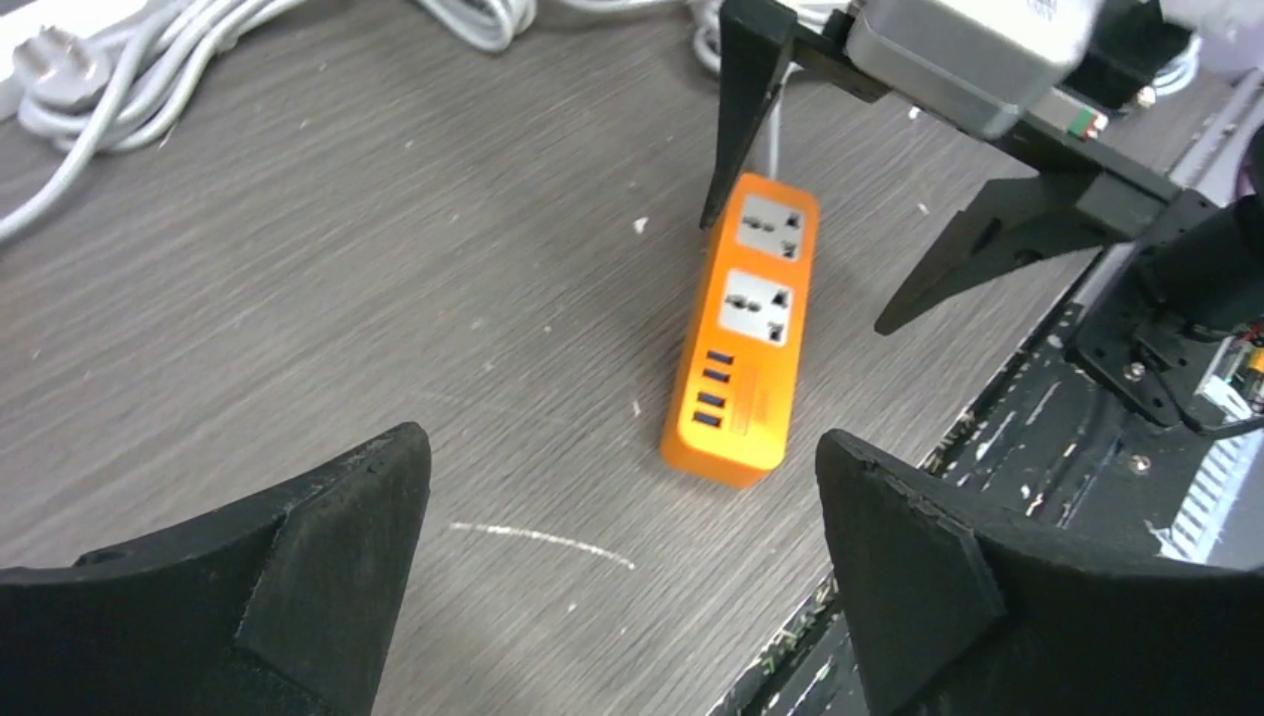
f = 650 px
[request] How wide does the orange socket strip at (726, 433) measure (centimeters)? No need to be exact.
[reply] 5 cm
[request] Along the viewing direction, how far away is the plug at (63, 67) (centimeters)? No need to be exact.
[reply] 28 cm
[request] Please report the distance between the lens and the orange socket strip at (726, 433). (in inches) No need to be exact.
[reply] 11 in
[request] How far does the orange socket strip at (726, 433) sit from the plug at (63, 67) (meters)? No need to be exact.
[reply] 0.34 m
